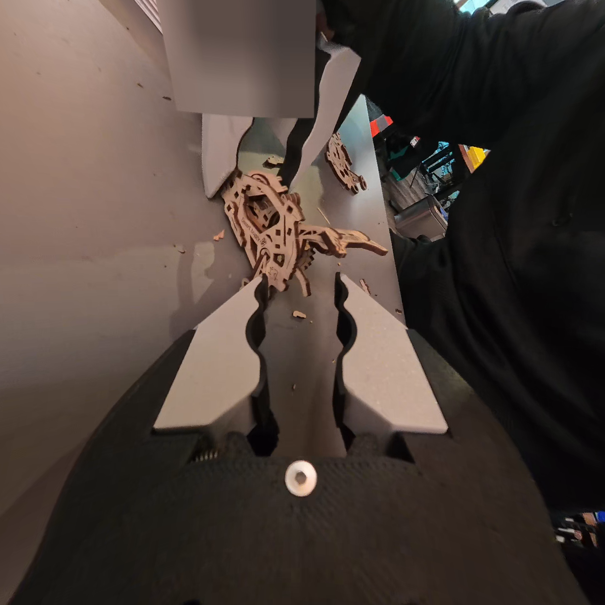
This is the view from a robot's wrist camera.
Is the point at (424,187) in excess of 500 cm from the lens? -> no
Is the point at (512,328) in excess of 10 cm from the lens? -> yes
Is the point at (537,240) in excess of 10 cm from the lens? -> yes
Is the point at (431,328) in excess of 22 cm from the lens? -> yes
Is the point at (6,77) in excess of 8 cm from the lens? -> yes
